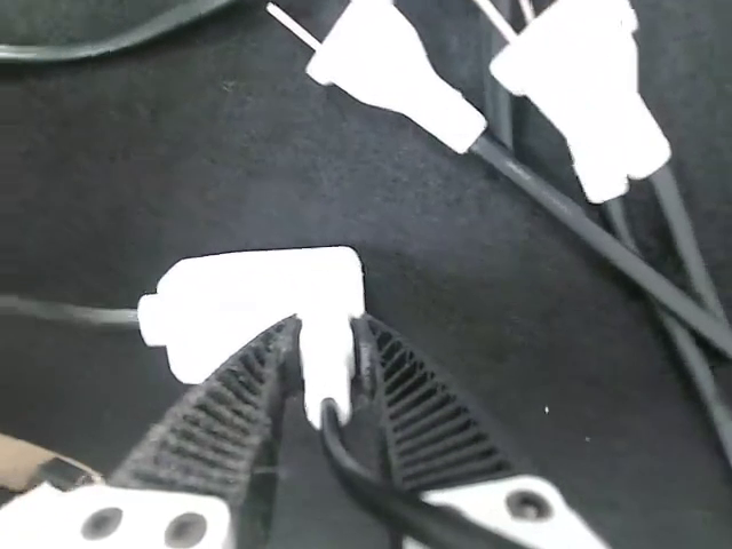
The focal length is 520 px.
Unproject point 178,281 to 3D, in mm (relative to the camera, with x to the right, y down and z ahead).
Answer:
(-47, 4, 135)

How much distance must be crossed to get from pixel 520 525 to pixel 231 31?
0.362 feet

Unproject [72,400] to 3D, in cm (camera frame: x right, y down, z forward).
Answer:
(-8.5, 4.0, 15.5)

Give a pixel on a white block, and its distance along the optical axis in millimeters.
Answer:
(246, 300), 134 millimeters

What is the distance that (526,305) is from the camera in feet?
0.430

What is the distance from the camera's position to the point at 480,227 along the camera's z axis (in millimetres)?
125

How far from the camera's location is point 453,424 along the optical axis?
9.3cm

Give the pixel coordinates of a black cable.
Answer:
[366,493]

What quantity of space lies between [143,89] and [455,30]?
72 millimetres

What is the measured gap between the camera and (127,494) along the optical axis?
77mm

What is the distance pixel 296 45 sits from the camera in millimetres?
115

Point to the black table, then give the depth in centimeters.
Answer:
(150, 184), 12.9 centimeters

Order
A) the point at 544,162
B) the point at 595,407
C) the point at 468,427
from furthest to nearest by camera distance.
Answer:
1. the point at 595,407
2. the point at 544,162
3. the point at 468,427

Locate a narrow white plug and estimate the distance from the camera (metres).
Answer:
(328, 371), 0.116 metres

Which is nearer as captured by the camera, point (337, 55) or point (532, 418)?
point (337, 55)

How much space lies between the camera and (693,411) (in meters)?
0.137

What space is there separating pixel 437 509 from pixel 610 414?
0.086 m

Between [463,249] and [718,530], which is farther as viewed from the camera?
[718,530]

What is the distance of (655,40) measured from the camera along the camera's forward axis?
0.108 metres

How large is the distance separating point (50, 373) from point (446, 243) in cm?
12.0

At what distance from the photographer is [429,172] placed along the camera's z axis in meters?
0.122
